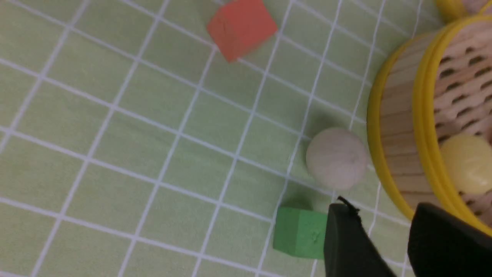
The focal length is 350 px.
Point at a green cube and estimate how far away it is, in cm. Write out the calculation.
Location: (301, 223)
Edges: (297, 256), (303, 209)
Size in pixels = √((303 - 297)² + (256 - 209)²) = 47 px
Real size ≈ 3.2 cm
Depth = focal length × real size / size in pixels = 350 × 3.2 / 47 = 23.8 cm
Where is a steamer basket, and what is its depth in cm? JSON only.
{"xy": [431, 97], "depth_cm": 27.2}
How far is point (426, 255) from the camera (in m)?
0.11
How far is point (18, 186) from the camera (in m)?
0.21
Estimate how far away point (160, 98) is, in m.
0.25
